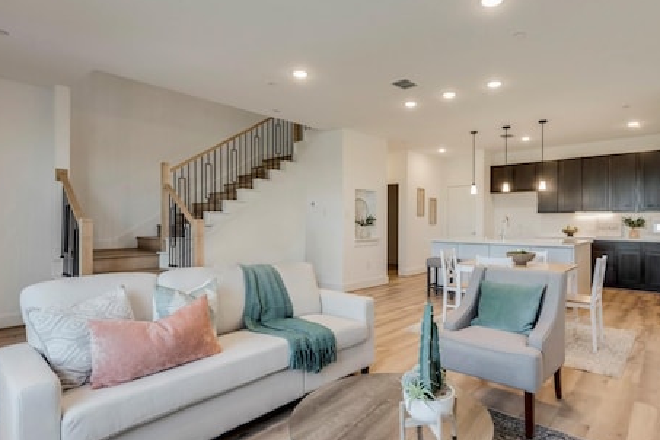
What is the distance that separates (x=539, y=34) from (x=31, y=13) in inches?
157

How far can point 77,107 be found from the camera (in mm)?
6316

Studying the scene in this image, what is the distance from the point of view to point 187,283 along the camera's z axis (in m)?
2.71

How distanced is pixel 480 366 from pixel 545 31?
105 inches

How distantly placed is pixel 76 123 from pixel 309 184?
3611 millimetres

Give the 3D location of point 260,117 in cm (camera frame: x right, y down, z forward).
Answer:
(-144, -222, 877)

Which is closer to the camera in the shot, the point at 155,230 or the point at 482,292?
the point at 482,292

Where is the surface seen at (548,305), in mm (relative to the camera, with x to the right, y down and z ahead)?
(1505, 584, 2524)

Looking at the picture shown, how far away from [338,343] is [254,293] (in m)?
0.72

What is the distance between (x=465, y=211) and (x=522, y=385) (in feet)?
23.9

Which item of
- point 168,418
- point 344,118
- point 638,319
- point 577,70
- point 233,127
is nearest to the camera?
point 168,418

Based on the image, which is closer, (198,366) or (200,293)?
(198,366)

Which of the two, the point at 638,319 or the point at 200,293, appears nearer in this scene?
the point at 200,293

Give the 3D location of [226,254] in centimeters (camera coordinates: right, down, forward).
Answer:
(-163, 56, 667)

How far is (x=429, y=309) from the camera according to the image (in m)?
1.61

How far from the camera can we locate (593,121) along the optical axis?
5721mm

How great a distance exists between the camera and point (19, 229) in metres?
5.11

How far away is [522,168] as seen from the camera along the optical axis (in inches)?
307

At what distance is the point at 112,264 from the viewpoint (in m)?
5.24

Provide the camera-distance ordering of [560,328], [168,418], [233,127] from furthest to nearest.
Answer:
[233,127] > [560,328] > [168,418]

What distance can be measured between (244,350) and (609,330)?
4030 millimetres

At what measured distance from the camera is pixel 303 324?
9.18 feet

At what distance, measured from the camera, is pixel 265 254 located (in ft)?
23.5
